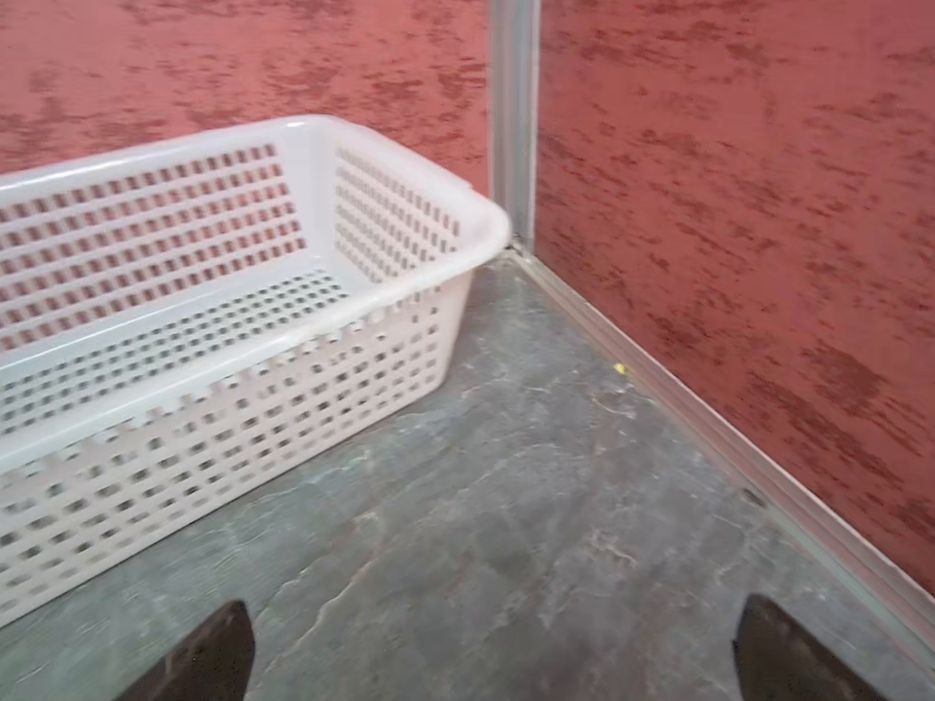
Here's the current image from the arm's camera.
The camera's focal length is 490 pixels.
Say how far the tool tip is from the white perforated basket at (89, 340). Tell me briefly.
Approximately 14.8 inches.

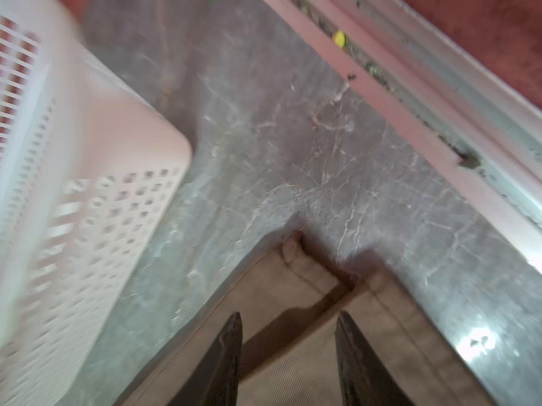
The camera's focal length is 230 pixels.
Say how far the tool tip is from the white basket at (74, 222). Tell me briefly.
Approximately 3.9 inches.

